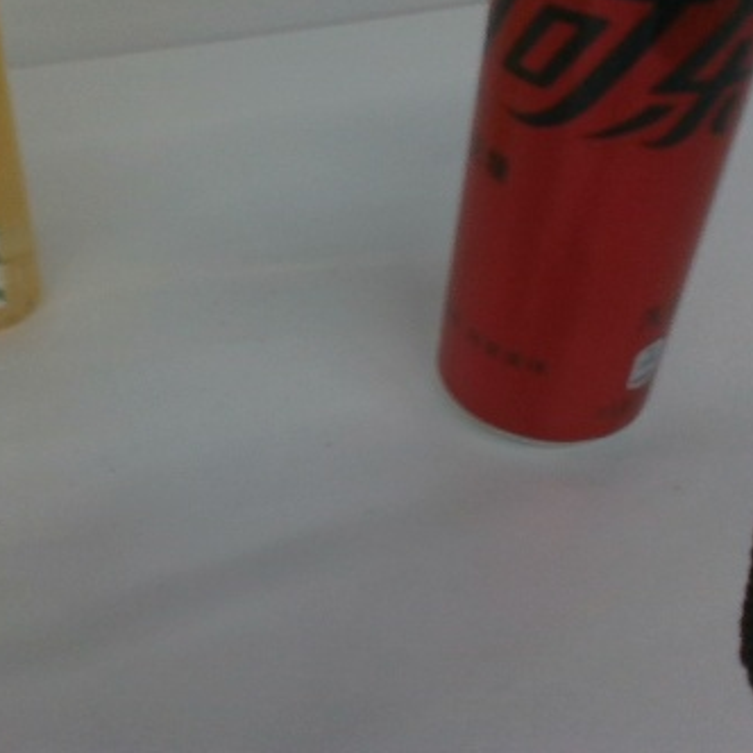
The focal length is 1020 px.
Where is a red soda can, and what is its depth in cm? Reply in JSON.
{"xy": [627, 14], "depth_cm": 18.3}
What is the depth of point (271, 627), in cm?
21.9
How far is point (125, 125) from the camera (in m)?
0.387
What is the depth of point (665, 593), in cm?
22.7
